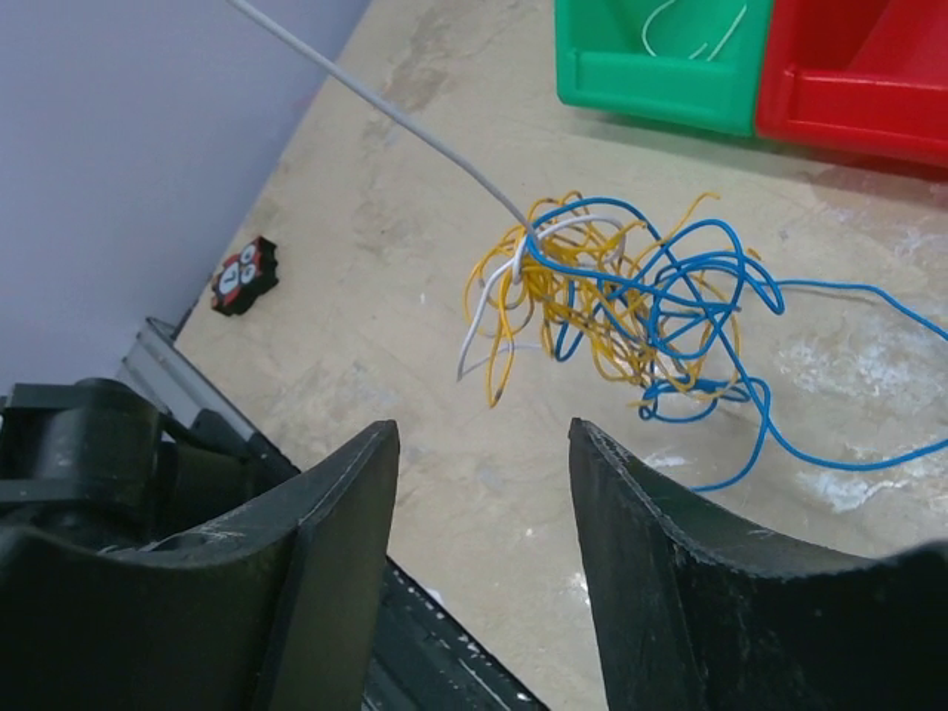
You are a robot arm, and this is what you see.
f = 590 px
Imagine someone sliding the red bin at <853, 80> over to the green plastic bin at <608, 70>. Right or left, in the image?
Left
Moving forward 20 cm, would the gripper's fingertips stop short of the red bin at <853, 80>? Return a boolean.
False
